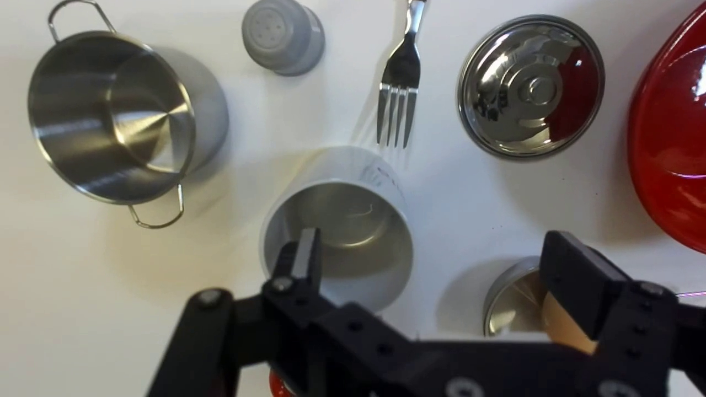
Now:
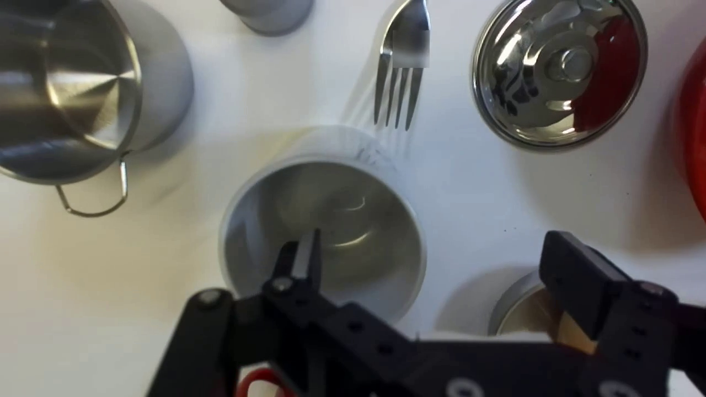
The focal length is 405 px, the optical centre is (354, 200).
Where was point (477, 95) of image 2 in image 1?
[462, 116]
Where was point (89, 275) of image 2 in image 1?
[148, 276]
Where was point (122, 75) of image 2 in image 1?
[171, 112]
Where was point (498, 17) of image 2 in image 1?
[477, 53]
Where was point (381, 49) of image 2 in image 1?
[380, 85]
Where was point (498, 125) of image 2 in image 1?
[481, 140]
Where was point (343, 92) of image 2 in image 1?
[351, 119]
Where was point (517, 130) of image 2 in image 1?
[500, 144]
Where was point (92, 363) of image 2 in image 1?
[152, 348]
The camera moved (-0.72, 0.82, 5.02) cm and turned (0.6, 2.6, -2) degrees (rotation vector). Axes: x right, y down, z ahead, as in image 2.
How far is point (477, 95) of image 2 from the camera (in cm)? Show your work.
Match in image 1: (462, 116)
Lens distortion: small
Without the rotation = (462, 116) rotated by (-0.6, -2.6, 2) degrees = (445, 125)
Parallax in x = 445 - 477 = -32 px
Pixels from centre = 445 - 354 = 91 px
Depth = (focal length · move right - pixels from centre · move ahead) / parallax = (405 · (-0.72) - 91 · 5.02) / (-32) = (-291.6 - 456.82) / (-32) = -748.42 / (-32) = 23.4 cm
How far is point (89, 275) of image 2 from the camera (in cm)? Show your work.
Match in image 1: (148, 276)
Lens distortion: small
Without the rotation = (148, 276) rotated by (-0.6, -2.6, 2) degrees = (121, 275)
Parallax in x = 121 - 89 = 32 px
Pixels from centre = 121 - 354 = -233 px
Depth = (focal length · move right - pixels from centre · move ahead) / parallax = (405 · (-0.72) - (-233) · 5.02) / 32 = (-291.6 - (-1169.66)) / 32 = 878.06 / 32 = 27.4 cm
